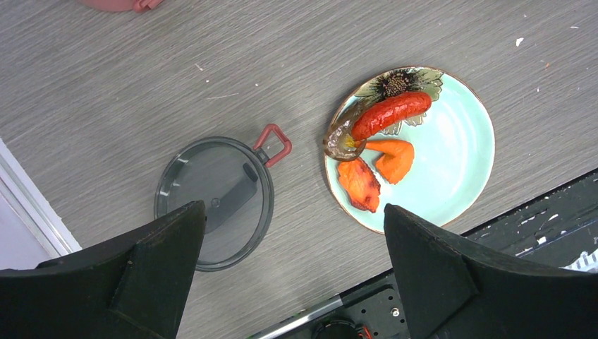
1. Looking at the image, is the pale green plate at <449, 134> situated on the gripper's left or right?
Right.
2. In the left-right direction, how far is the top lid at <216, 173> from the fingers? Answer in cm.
Left 9.6 cm.
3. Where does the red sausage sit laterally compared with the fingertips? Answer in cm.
Right 11.5 cm.
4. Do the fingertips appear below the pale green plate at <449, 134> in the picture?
Yes.
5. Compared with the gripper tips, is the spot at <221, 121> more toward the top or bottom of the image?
Top.
